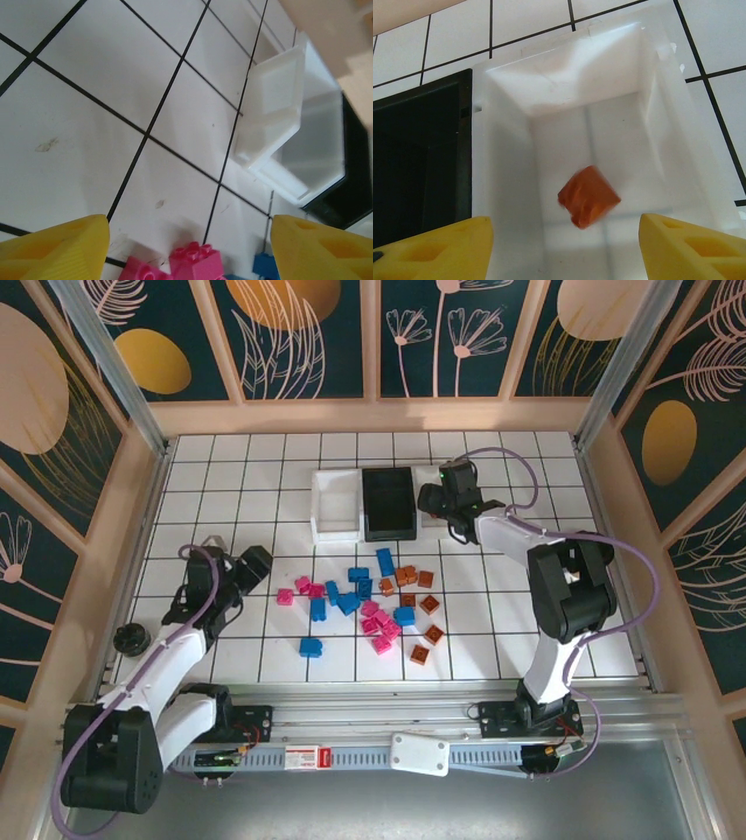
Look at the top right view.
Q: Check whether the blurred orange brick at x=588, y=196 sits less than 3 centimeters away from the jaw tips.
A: no
